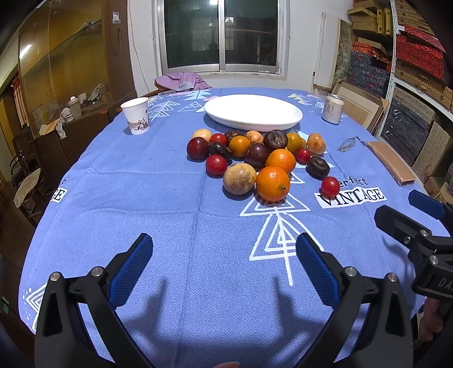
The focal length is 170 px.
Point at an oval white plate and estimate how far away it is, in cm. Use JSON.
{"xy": [238, 111], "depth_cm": 45.6}
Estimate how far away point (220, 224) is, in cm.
20.0
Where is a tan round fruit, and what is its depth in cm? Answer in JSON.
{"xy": [239, 177], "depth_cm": 21.7}
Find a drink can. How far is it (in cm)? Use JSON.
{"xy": [334, 104], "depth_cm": 40.4}
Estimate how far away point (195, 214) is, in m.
0.21
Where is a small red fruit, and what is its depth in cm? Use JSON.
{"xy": [302, 155], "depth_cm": 28.1}
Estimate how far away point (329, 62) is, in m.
1.11
